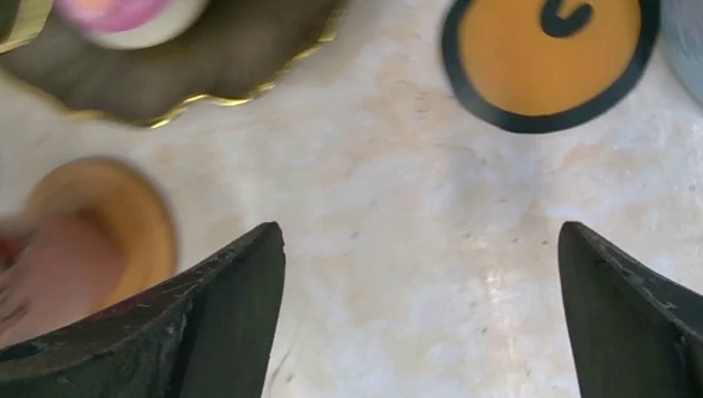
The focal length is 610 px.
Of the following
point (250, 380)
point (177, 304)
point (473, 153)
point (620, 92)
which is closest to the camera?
point (177, 304)

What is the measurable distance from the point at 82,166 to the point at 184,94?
92 mm

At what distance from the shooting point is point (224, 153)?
301mm

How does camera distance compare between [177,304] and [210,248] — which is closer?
[177,304]

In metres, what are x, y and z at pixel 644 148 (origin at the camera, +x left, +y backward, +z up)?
(-0.120, -0.234, 0.020)

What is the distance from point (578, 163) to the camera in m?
0.244

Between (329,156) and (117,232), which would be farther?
(117,232)

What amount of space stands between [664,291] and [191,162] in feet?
0.821

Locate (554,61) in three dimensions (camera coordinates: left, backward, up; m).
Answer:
(-0.085, -0.241, 0.057)

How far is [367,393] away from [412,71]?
15.0 cm

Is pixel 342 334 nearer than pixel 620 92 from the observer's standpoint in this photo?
No

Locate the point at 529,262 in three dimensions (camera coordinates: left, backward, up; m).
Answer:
(-0.077, -0.257, -0.027)

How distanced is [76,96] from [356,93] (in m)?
0.123

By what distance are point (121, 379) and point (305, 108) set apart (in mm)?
217

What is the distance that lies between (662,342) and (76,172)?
0.304 metres

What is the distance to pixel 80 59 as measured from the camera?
291mm

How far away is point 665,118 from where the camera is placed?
0.230 metres

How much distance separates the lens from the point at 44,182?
333 millimetres

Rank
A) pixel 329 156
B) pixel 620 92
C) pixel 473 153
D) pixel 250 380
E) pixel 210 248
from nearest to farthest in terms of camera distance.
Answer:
pixel 250 380, pixel 620 92, pixel 473 153, pixel 329 156, pixel 210 248

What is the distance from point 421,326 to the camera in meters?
0.279

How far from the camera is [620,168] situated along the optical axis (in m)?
0.239

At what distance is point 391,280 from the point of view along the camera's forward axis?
28.1cm

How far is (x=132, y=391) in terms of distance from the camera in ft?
0.260
